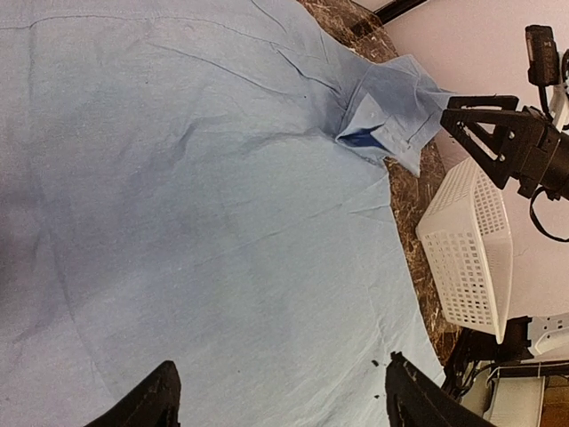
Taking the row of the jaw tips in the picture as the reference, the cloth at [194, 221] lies above it.
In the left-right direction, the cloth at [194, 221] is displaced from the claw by 6 cm left.
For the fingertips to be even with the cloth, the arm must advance 12 cm.
